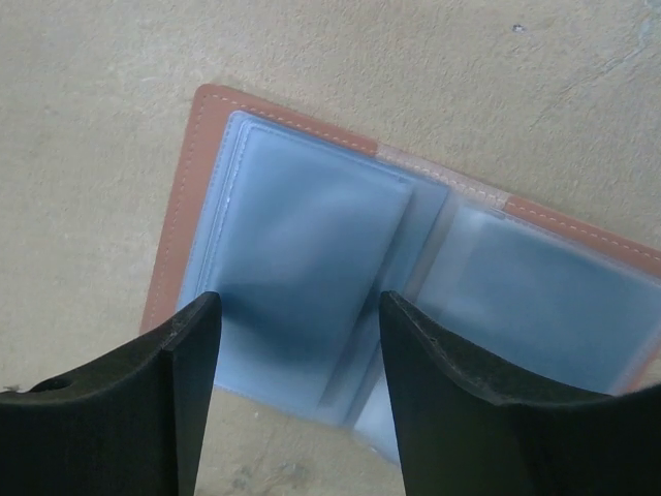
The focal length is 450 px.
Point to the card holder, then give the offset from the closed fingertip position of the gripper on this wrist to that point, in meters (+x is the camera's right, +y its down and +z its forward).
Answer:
(303, 227), offset (0.001, -0.024, -0.003)

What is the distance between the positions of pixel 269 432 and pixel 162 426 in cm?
10.3

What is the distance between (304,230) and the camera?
0.479 ft

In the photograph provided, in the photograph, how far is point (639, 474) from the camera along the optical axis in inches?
1.59

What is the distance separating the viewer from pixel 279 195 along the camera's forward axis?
5.64 inches

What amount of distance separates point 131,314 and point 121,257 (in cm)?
2.3

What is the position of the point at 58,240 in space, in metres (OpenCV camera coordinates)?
(-0.102, -0.003, 0.162)

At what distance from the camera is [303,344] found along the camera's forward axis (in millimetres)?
160

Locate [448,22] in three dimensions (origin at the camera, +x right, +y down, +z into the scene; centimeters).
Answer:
(3.4, -6.5, 13.2)

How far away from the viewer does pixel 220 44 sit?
0.14 m

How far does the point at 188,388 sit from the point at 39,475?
0.171 ft

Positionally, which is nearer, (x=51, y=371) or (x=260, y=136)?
(x=260, y=136)

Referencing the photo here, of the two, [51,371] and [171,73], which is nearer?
[171,73]

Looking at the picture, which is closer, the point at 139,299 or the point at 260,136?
the point at 260,136

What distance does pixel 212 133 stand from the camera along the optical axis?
14.6 cm

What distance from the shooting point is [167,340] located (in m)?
0.10

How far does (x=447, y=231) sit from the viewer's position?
14.8cm

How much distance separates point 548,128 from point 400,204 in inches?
1.93
